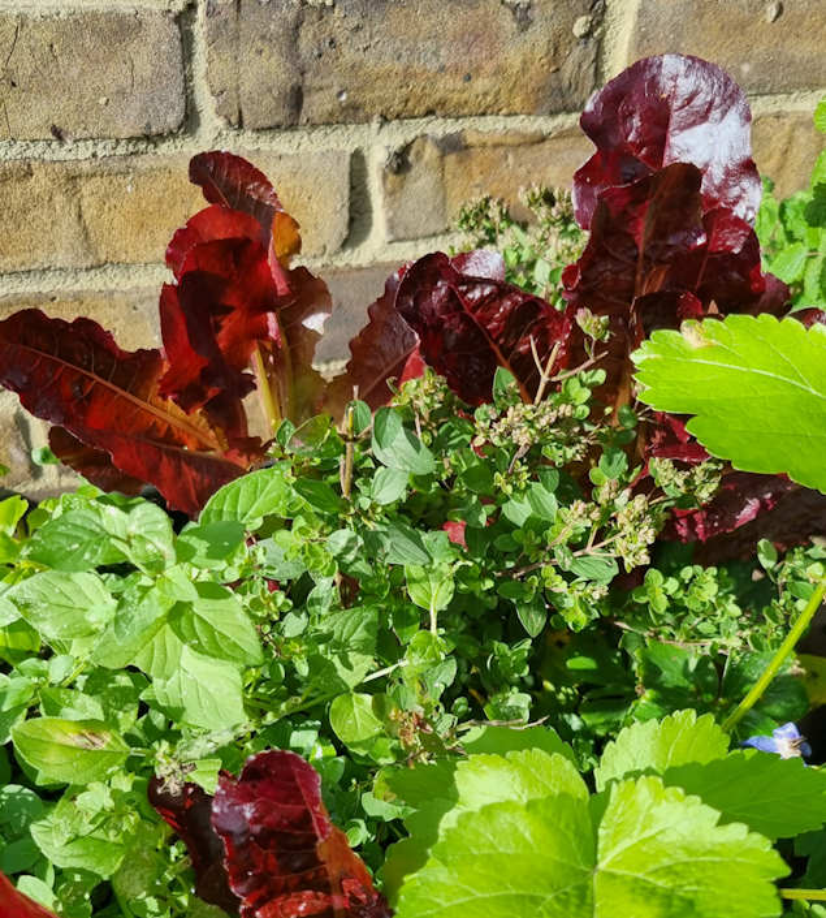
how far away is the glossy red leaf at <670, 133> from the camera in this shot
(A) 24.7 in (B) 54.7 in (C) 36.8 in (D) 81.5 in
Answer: A
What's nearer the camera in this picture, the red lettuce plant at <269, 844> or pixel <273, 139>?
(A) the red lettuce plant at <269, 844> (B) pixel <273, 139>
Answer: A
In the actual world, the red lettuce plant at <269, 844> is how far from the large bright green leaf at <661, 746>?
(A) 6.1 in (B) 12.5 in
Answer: A
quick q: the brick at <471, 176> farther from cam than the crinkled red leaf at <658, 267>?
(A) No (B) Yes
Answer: B
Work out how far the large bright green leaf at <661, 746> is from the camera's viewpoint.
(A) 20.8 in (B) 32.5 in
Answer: A
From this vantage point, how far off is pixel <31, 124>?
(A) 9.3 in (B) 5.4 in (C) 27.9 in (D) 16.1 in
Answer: C
